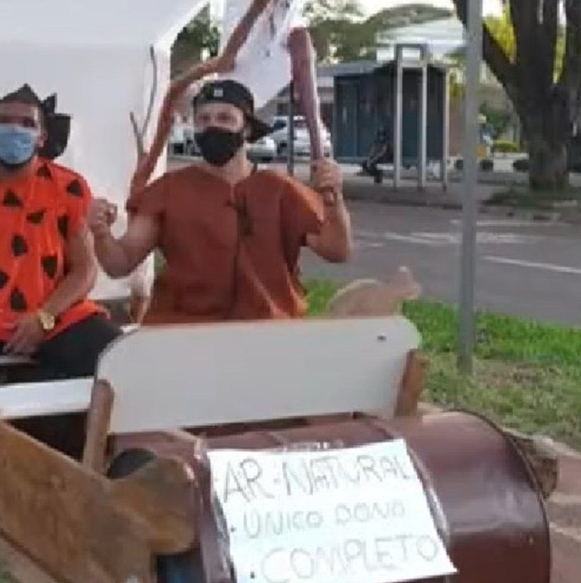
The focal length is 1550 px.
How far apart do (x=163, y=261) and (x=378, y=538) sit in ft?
6.43

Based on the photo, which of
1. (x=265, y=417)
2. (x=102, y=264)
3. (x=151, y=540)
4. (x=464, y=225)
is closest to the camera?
(x=151, y=540)

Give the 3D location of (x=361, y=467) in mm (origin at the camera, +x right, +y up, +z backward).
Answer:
(152, -379, -3357)

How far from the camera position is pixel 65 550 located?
3.58m

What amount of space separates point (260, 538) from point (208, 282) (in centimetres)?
176

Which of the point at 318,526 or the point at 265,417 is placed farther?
the point at 265,417

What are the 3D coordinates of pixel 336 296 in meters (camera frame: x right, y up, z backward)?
(0.14, -0.02, -4.56)

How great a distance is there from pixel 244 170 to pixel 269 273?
337 mm

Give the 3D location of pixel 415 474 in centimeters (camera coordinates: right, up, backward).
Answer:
(27, -40, -337)

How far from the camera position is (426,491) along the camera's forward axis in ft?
11.0

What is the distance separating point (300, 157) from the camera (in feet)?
105

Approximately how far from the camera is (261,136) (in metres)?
5.05

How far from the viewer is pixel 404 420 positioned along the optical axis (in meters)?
3.61

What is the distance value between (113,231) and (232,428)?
232 cm

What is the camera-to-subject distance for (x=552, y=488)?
11.6ft

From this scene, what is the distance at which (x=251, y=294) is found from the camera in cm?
479

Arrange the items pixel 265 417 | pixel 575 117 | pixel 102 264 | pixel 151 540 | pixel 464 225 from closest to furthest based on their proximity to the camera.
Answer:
pixel 151 540
pixel 265 417
pixel 102 264
pixel 464 225
pixel 575 117

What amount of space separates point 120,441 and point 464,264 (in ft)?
12.6

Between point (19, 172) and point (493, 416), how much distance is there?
244cm

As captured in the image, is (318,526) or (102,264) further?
(102,264)

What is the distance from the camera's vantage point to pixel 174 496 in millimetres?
3069

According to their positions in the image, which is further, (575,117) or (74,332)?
(575,117)

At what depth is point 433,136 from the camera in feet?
90.1
